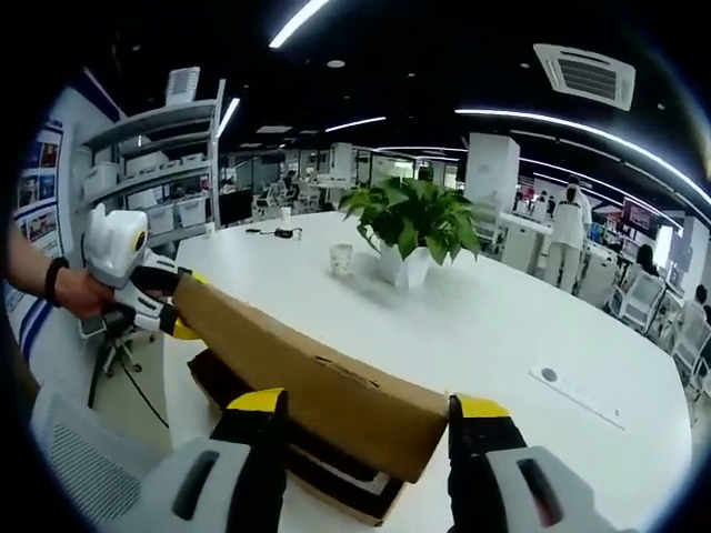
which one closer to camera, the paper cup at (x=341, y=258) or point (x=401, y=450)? Point (x=401, y=450).
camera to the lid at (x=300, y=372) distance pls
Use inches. I'd say 4.5 inches.
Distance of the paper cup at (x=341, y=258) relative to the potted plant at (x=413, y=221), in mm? About 245 millimetres, straight-line.
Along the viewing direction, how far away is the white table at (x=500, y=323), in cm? 51.4 centimetres.
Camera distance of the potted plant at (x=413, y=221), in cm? 54.2 centimetres, roughly.
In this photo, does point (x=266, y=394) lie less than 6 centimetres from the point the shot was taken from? No
